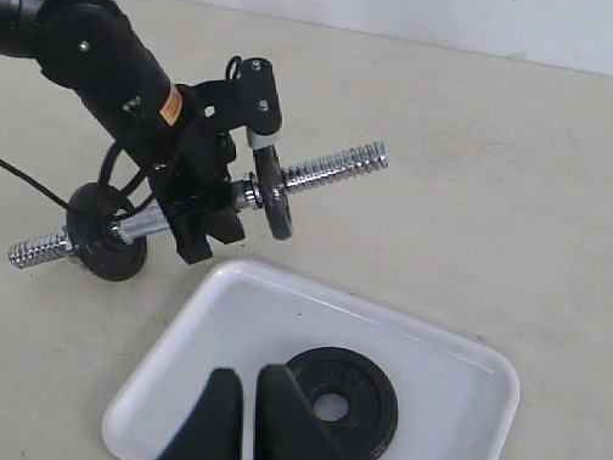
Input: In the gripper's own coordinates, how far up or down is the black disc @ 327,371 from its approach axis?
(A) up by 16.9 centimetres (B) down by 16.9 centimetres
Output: B
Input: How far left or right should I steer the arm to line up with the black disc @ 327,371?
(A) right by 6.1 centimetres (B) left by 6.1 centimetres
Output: A
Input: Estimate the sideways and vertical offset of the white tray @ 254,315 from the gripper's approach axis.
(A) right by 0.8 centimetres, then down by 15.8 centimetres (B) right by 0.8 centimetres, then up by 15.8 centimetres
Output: A
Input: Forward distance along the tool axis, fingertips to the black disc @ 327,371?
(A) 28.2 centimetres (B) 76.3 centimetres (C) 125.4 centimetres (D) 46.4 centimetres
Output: A
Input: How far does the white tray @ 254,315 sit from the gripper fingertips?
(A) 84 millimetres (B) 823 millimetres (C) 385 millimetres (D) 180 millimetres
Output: C
